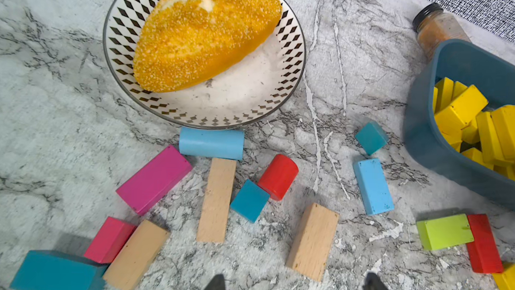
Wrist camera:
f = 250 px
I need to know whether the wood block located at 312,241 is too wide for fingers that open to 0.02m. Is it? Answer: Yes
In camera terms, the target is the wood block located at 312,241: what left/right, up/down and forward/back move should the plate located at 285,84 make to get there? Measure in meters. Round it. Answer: Right by 0.03m, down by 0.15m, back by 0.05m
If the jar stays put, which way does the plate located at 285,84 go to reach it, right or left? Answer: Right
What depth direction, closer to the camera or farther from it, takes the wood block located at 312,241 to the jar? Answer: Farther
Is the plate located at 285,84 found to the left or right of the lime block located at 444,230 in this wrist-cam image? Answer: Left
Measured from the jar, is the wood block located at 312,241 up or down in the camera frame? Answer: Down
